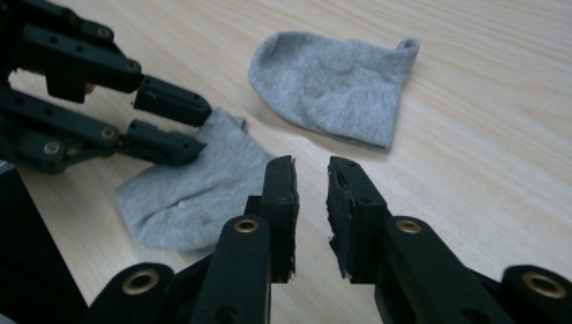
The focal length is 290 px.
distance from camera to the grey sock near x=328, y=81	0.187m
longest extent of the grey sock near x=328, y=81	0.092m
